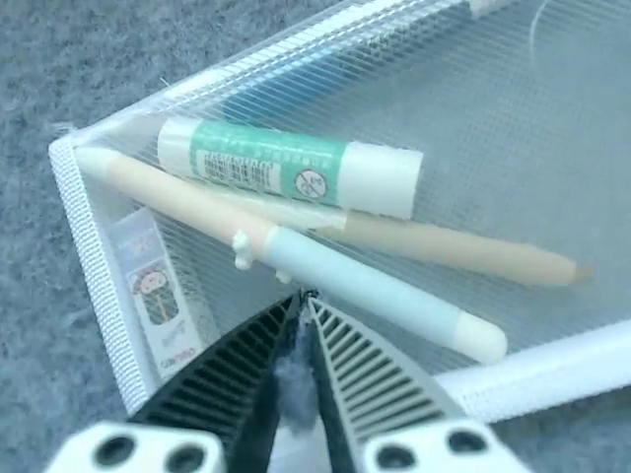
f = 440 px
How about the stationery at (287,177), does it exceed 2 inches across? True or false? false
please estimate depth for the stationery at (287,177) 6.0 inches
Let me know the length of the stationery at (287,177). 3.8 inches
